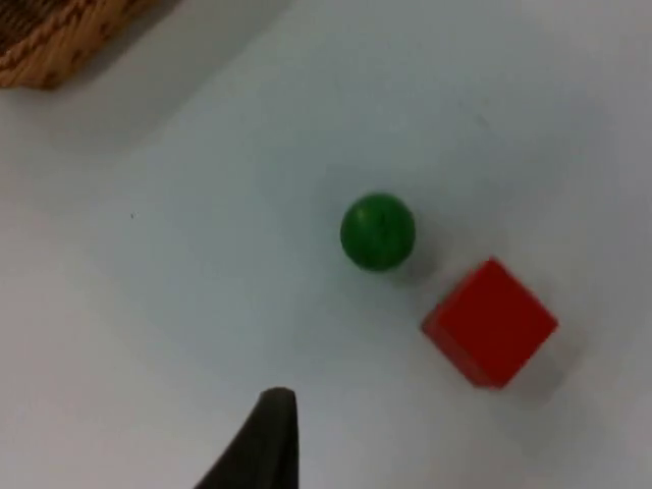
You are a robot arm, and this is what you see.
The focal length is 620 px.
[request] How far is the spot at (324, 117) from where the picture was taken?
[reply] 39.4 centimetres from the camera.
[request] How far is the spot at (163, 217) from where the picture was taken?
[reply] 37.7 centimetres from the camera.
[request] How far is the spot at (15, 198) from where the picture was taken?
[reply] 37.6 centimetres from the camera.
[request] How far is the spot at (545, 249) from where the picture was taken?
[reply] 38.4 centimetres from the camera.
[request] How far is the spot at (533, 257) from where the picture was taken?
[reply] 38.3 centimetres from the camera.
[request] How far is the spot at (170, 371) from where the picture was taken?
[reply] 36.0 centimetres from the camera.
